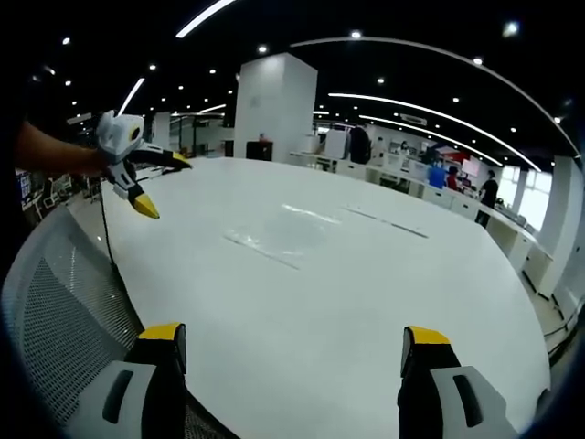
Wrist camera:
Assess if the surface at (x=265, y=67) is at a larger distance from the camera than the surface at (x=381, y=82). Answer yes or no. no
Of the surface at (x=319, y=179) and the surface at (x=163, y=192), which sits deeper in the scene? the surface at (x=319, y=179)
Depth reading at the surface at (x=286, y=214) (metres)? Round it. approximately 0.5 m
I'd like the distance from the camera to the surface at (x=279, y=125). [metres] Round it. approximately 2.3 m
The surface at (x=332, y=119): more than 2 m from the lens or not? Answer yes or no. yes
What's the as-the-crow-flies distance from the surface at (x=279, y=125) to the surface at (x=381, y=82) (metres)? Round it. approximately 2.9 m
